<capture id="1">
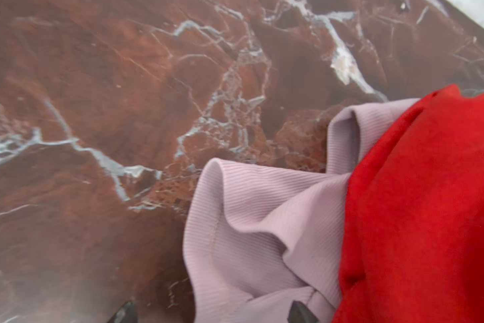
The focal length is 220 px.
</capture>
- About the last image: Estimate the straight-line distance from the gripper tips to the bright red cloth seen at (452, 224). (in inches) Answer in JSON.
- {"value_in": 4.0}
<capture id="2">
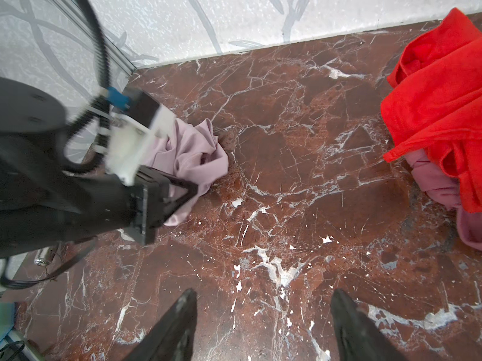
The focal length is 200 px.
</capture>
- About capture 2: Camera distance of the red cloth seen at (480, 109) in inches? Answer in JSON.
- {"value_in": 7.4}
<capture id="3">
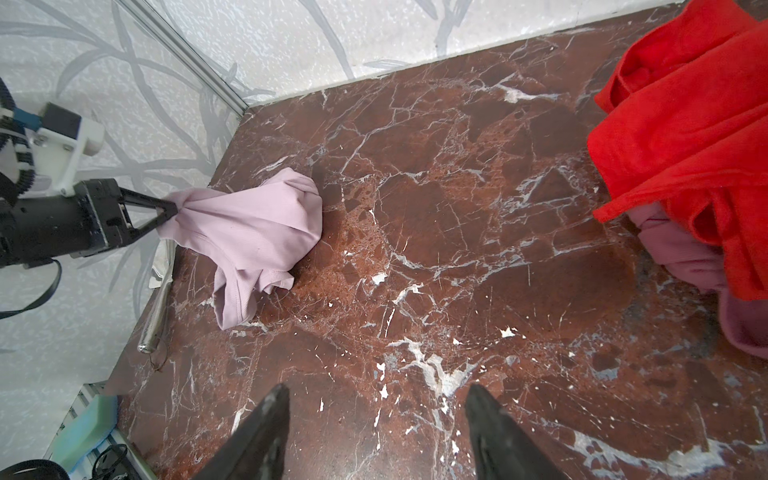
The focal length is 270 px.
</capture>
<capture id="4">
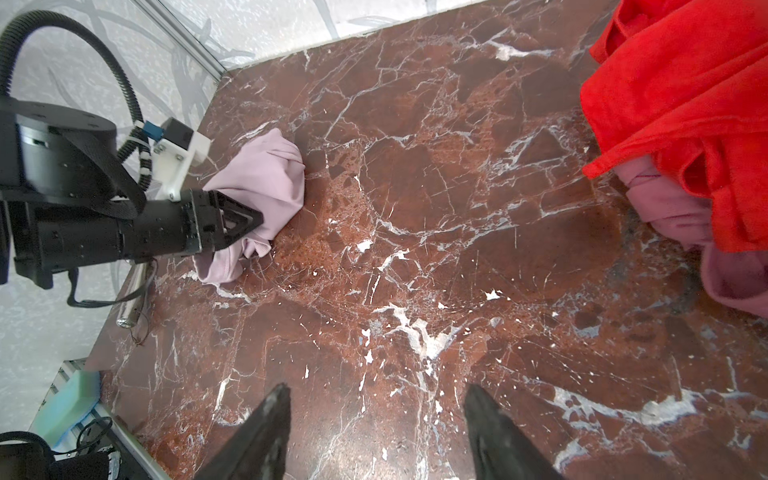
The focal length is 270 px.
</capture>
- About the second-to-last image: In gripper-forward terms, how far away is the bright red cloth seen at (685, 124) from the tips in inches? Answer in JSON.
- {"value_in": 5.5}
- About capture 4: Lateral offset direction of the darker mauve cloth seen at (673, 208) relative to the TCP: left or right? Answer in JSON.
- {"value": "right"}
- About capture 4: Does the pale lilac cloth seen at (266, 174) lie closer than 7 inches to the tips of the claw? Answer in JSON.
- {"value": false}
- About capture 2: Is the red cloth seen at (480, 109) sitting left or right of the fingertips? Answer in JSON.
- {"value": "right"}
